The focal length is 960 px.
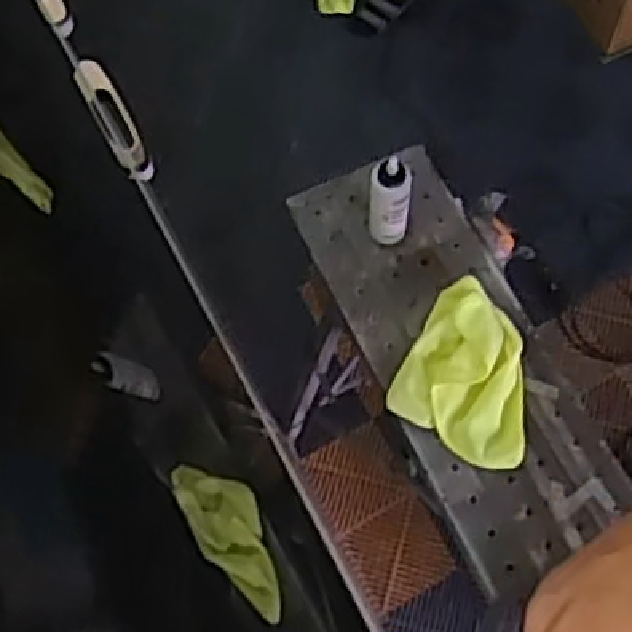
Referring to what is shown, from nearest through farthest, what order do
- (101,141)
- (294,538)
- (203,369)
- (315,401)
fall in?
(294,538) → (203,369) → (101,141) → (315,401)

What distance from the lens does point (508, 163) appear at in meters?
2.231

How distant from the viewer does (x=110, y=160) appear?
153.5 cm

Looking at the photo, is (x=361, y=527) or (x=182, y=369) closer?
(x=182, y=369)

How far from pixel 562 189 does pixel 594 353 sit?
39.3cm

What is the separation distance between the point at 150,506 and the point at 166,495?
0.083 ft

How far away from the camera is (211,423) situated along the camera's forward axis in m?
1.297

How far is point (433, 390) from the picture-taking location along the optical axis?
133.0 cm

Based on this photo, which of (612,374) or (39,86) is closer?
(39,86)

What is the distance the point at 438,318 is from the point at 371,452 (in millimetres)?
838

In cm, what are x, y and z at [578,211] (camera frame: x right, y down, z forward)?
(62.1, -24.5, 222.7)

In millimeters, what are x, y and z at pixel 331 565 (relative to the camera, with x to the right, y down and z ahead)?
(21, 306, 1240)

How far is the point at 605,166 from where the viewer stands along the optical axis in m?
2.233

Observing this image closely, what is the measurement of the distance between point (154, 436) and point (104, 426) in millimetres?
63

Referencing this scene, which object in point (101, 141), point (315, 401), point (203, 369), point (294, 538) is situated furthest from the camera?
point (315, 401)

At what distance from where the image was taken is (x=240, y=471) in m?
1.271

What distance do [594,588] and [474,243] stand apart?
1185mm

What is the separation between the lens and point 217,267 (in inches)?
100.58

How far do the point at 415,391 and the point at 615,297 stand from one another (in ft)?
3.558

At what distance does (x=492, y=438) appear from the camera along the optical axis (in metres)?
1.329

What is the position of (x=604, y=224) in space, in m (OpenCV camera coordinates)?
(0.680, -0.214, 2.221)

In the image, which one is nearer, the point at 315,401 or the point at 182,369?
the point at 182,369

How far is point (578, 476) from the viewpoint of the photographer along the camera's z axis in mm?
1331
